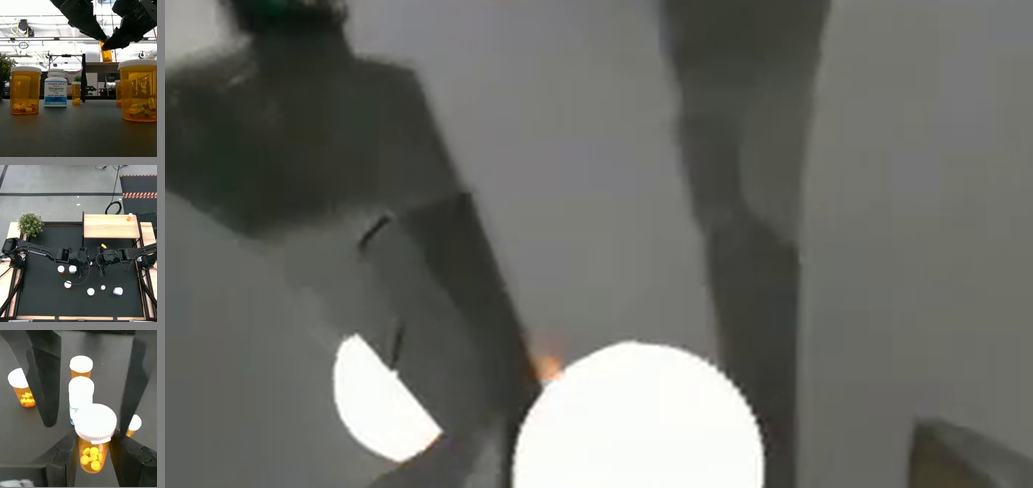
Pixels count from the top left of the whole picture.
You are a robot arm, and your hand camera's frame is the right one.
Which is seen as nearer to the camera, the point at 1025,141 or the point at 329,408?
the point at 1025,141

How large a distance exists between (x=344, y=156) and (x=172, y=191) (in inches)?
0.73

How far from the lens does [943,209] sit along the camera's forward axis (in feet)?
0.90

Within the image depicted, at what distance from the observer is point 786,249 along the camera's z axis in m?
0.11

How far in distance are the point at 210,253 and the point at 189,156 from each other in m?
0.27

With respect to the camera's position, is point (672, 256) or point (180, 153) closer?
point (180, 153)

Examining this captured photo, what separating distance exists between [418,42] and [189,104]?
0.886ft

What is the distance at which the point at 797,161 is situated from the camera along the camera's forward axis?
0.10 m

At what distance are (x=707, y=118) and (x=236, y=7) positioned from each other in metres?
0.05

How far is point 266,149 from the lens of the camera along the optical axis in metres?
0.10

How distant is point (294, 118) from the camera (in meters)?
0.10

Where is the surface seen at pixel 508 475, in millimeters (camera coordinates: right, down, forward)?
(-10, 26, 104)

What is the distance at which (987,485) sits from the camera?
0.275 ft

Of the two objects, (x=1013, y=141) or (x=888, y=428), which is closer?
(x=888, y=428)

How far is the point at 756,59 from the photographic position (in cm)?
9.9

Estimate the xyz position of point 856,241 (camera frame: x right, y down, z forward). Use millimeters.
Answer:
(75, -1, 277)

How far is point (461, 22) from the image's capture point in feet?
1.17

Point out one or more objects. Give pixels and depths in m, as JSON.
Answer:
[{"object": "cap", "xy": [642, 475], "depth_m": 0.099}]
